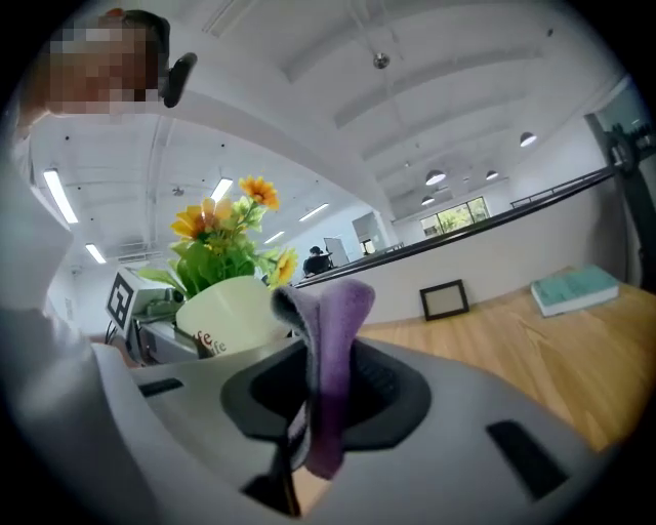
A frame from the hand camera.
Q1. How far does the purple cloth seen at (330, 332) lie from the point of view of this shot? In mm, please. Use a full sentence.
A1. The range from the camera to the purple cloth seen at (330, 332) is 75 millimeters.

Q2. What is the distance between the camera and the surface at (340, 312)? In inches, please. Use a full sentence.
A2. In this image, the depth of the surface at (340, 312) is roughly 3.1 inches.

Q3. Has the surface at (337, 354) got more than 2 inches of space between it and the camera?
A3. Yes

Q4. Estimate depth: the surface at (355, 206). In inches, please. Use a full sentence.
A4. Seen from the camera, the surface at (355, 206) lies at a depth of 205.2 inches.

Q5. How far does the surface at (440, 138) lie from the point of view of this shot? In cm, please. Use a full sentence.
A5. The distance from the camera to the surface at (440, 138) is 300.3 centimeters.

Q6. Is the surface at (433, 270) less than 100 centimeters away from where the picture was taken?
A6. Yes

